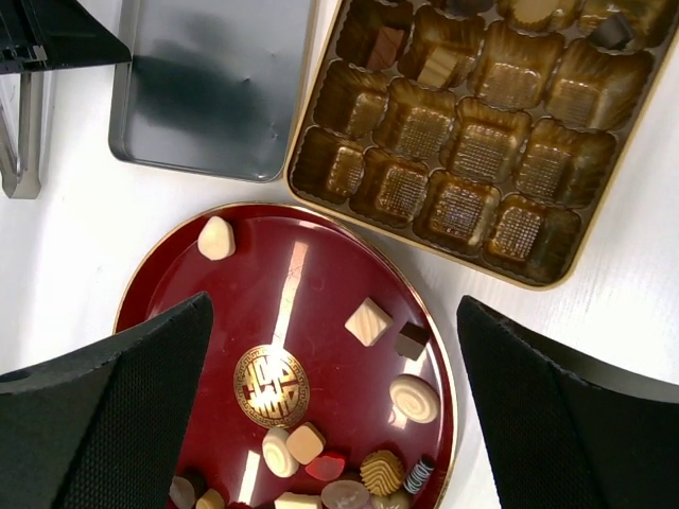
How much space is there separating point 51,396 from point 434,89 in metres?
0.24

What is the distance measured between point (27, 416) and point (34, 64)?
34.5 cm

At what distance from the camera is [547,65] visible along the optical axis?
23.8cm

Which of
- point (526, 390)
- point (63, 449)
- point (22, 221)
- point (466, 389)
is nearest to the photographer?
point (63, 449)

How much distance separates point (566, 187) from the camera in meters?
0.25

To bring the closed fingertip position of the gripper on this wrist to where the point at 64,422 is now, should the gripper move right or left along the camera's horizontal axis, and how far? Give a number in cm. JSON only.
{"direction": "left", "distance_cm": 4.4}

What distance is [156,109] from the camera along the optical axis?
1.223 ft

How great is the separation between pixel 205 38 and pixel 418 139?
8.32 inches

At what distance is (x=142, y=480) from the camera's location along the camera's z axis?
9.6 cm

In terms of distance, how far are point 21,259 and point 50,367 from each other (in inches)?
18.08

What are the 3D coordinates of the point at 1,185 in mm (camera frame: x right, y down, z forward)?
(-366, -74, 443)

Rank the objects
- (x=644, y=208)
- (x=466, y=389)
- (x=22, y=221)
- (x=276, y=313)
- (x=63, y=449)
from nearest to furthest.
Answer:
(x=63, y=449) < (x=644, y=208) < (x=466, y=389) < (x=276, y=313) < (x=22, y=221)

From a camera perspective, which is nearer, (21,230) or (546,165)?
(546,165)

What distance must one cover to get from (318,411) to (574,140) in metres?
0.26

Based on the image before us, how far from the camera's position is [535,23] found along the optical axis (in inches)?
9.58

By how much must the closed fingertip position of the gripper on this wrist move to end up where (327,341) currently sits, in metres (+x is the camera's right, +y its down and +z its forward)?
(-0.008, 0.050, 0.173)

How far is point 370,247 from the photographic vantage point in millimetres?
282

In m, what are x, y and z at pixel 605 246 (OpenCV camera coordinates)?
(0.167, -0.005, 0.260)

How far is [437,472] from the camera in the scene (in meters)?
0.29

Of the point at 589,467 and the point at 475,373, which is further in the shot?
the point at 475,373

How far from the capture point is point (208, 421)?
1.194ft

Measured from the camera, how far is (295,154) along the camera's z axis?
0.884ft

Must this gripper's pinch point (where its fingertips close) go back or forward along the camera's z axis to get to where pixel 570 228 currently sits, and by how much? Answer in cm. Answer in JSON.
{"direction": "forward", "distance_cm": 7.9}

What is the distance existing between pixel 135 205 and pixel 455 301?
11.76 inches

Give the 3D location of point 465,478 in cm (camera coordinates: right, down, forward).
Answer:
(8.9, 16.1, 29.5)

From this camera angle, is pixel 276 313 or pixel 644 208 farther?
pixel 276 313

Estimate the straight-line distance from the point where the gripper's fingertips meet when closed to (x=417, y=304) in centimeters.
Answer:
14.9
